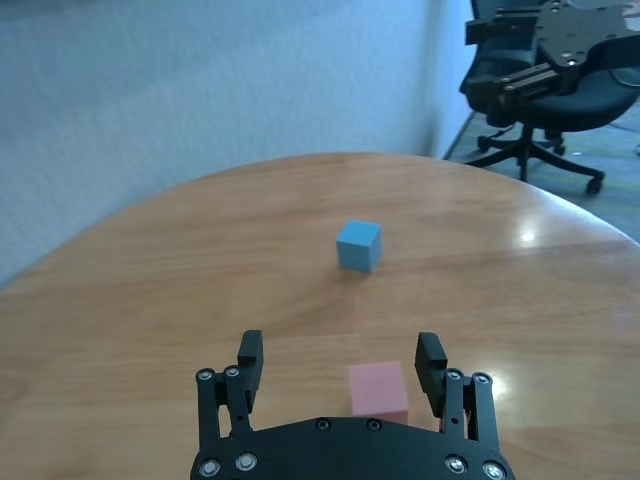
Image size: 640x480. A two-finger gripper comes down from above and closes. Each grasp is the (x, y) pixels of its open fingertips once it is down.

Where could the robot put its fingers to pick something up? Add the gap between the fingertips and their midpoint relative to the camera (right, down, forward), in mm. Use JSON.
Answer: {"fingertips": [[333, 247], [389, 260]], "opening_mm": 53, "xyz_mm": [39, 8, 343]}

